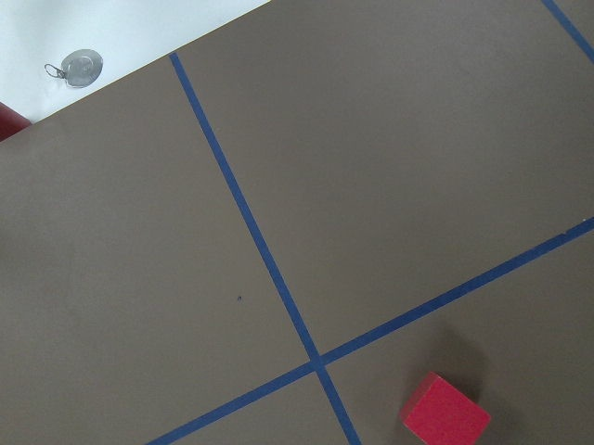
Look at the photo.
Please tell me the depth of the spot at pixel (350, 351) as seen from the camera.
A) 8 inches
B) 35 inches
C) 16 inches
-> C
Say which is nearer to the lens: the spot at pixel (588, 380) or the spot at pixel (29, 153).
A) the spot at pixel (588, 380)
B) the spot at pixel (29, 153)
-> A
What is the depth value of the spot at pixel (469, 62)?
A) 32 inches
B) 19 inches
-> B
